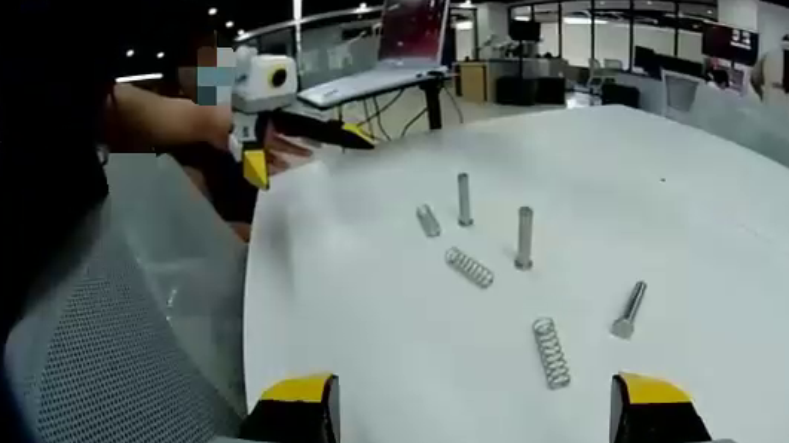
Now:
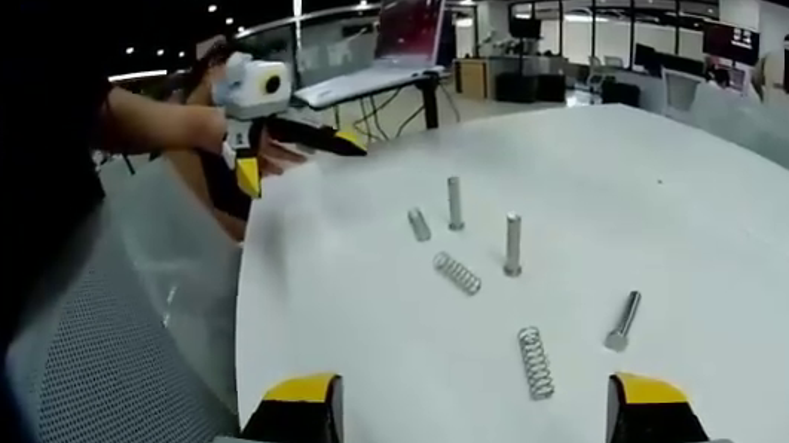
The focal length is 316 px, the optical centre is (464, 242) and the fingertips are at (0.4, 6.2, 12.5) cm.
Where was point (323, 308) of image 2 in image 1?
[331, 304]
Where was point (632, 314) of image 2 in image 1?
[638, 302]
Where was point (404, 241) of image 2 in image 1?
[413, 237]
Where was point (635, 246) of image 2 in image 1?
[639, 240]
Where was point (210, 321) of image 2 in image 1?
[216, 320]
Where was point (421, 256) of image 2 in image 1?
[431, 251]
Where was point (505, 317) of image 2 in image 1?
[517, 310]
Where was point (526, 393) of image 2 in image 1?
[542, 382]
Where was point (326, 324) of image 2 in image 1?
[334, 320]
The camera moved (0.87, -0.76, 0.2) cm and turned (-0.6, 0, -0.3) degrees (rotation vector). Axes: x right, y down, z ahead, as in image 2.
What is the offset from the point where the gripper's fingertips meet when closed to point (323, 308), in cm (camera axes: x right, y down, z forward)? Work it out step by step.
Same point in image 1: (331, 304)
Lens distortion: small
Corrected for the turn = (331, 304) rotated by (0.6, 0, 0.3) degrees = (331, 300)
Parallax in x = 331 − 323 = 8 px, too small to triangulate
Depth by eye ≈ 25.6 cm
Right of the camera ≈ -12.5 cm
Down from the camera ≈ 5.9 cm
Offset = (right, down, depth) − fingertips = (-12.5, 5.9, 25.6) − (0.4, 6.2, 12.5) = (-12.9, -0.3, 13.1) cm
If I closed now, would that point be between the fingertips? no
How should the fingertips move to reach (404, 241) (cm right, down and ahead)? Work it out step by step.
Same point in image 1: (413, 237)
Lens distortion: small
Corrected for the turn = (413, 237) rotated by (0.6, 0, 0.3) degrees = (413, 233)
Parallax in x = 413 − 404 = 9 px, too small to triangulate
Depth by eye ≈ 33.4 cm
Right of the camera = (x − centre x) × depth / focal length = (404 − 464) × 33.4 / 316 = -6.3 cm
Down from the camera = (y − centre y) × depth / focal length = (241 − 242) × 33.4 / 316 = -0.1 cm
Offset = (right, down, depth) − fingertips = (-6.3, -0.1, 33.4) − (0.4, 6.2, 12.5) = (-6.7, -6.3, 20.9) cm
If I closed now, would that point be between the fingertips? no
